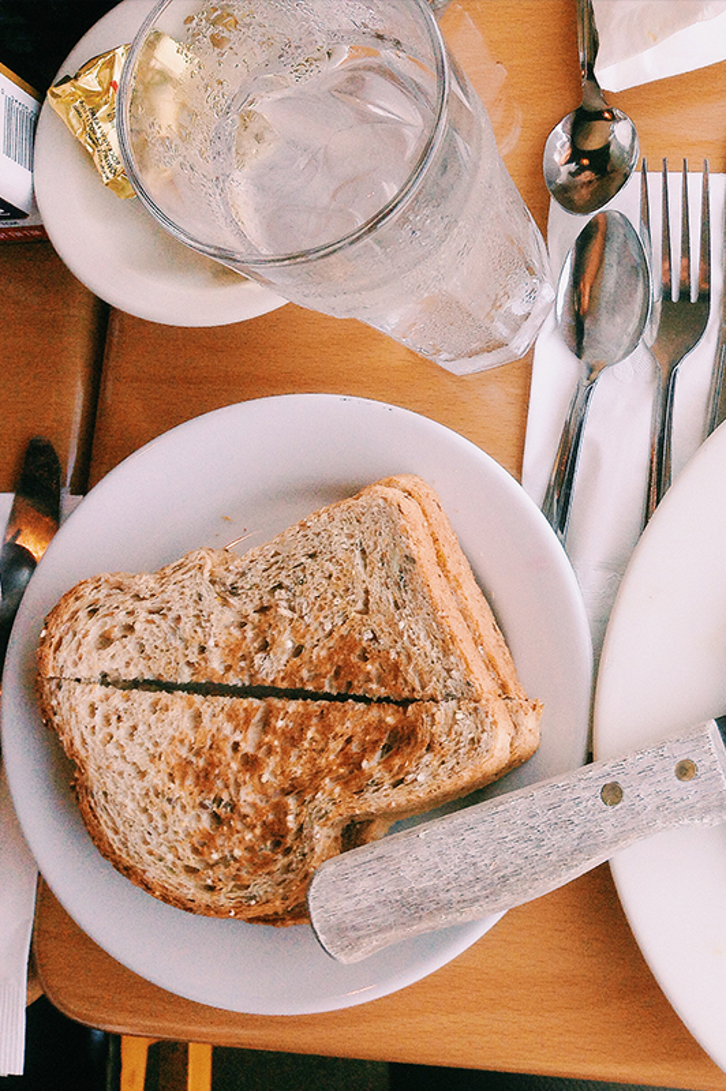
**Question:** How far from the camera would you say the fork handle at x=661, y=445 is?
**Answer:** 405 mm

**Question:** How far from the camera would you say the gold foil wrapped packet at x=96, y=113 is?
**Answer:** 397 mm

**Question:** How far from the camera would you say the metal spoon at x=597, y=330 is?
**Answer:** 412 mm

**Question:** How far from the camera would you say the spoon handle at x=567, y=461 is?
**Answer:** 411 mm

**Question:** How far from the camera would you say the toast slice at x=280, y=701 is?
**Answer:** 392 mm

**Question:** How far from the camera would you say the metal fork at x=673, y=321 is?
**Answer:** 407 mm

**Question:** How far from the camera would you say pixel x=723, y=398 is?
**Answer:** 405 mm

